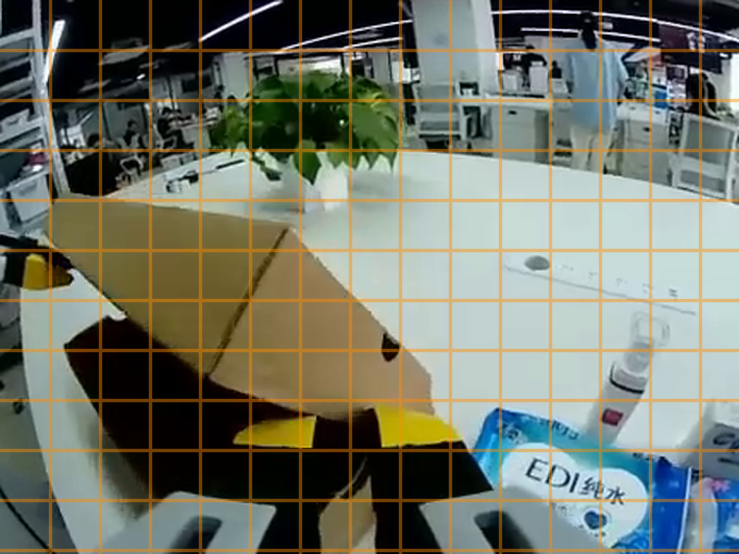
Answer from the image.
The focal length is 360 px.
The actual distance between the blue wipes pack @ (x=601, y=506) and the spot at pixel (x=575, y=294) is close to 0.29m.
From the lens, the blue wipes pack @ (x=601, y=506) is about 0.15m away.
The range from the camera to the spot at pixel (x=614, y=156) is 2.19m.
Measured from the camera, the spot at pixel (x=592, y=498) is 0.16m away.
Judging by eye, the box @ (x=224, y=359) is 0.07m from the camera.
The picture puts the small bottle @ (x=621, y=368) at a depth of 0.18m.
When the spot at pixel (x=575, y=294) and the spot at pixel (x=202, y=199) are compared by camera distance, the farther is the spot at pixel (x=202, y=199).
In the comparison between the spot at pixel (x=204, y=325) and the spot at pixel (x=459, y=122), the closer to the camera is the spot at pixel (x=204, y=325).
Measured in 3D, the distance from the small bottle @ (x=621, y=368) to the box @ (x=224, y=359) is 0.22m.
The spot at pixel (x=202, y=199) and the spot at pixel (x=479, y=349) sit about 0.88m from each other.
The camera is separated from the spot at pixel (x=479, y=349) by 0.35m.
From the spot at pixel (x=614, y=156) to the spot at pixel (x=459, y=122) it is 1.42m.
